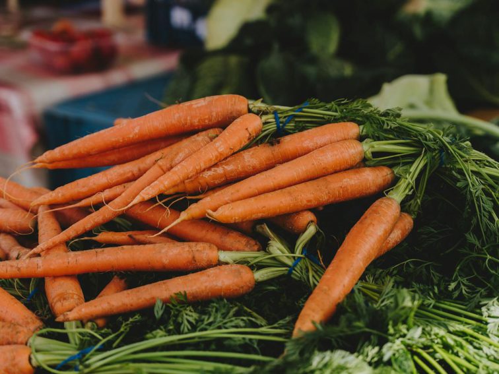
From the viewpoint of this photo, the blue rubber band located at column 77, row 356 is 46.0 centimetres away.
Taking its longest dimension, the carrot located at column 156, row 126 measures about 18.9 centimetres.
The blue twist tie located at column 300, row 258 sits 51.4 centimetres from the camera.
